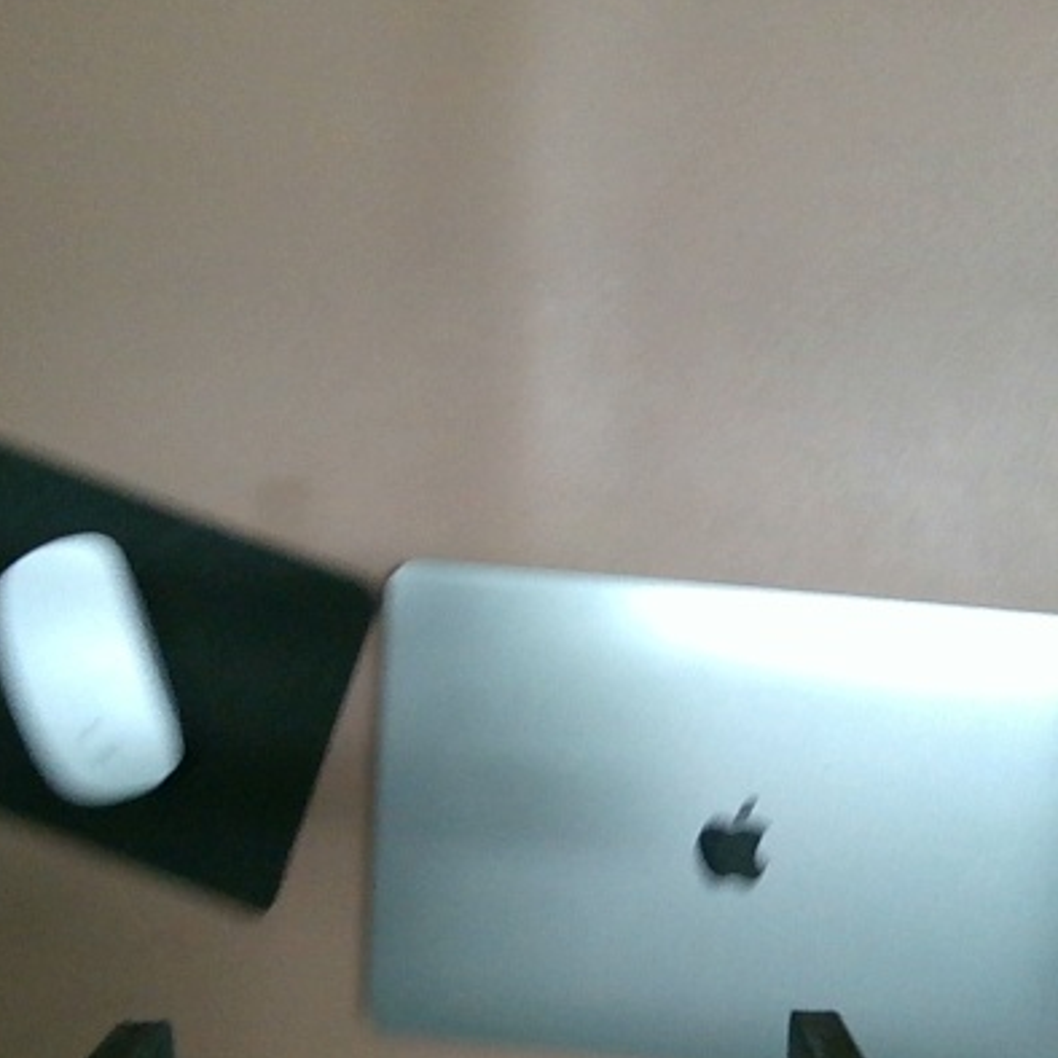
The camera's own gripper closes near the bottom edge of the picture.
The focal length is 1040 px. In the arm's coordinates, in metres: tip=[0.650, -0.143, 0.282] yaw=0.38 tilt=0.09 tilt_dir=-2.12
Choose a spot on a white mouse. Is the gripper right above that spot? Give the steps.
White mouse: at (84, 664)
Spot straight below the gripper: (578, 698)
Gap right in the picture: about -0.205 m
Gap up in the picture: about 0.020 m
Picture right, in the arm's axes = (cos(yaw), sin(yaw)) = (cos(0.38), sin(0.38)) = (0.929, 0.371)
Picture up, in the arm's axes = (-sin(yaw), cos(yaw)) = (-0.371, 0.929)
Move = gap right * picture right + gap up * picture up = -0.205 * (0.929, 0.371) + 0.020 * (-0.371, 0.929) = (-0.198, -0.057) m
New position = tip + move = (0.650, -0.143) + (-0.198, -0.057) = (0.452, -0.200) m
Distance to move = sqrt((-0.198)^2 + (-0.057)^2) = 0.206 m
Lined up (within 0.02 m)? 0.206 >= 0.02, so no
